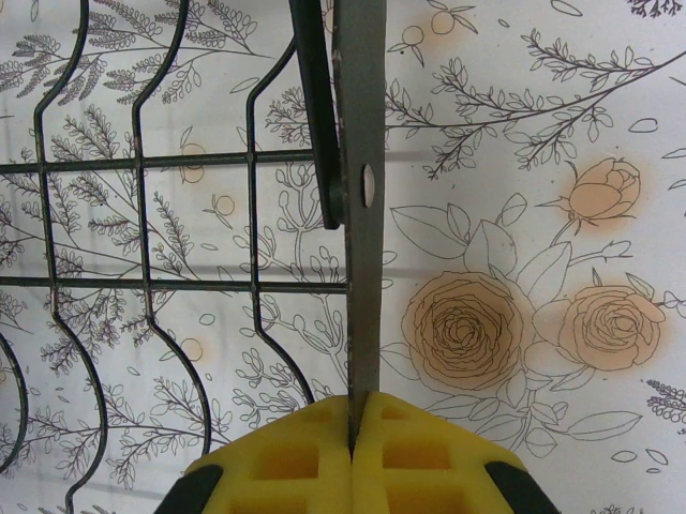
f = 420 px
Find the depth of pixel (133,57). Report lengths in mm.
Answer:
144 millimetres
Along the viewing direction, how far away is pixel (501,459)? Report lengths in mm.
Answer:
63 millimetres
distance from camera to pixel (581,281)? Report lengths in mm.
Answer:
122 millimetres
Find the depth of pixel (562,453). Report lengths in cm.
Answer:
12.9 centimetres
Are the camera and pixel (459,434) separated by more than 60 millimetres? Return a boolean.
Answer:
true
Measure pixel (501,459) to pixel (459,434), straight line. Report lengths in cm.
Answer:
1.0 centimetres
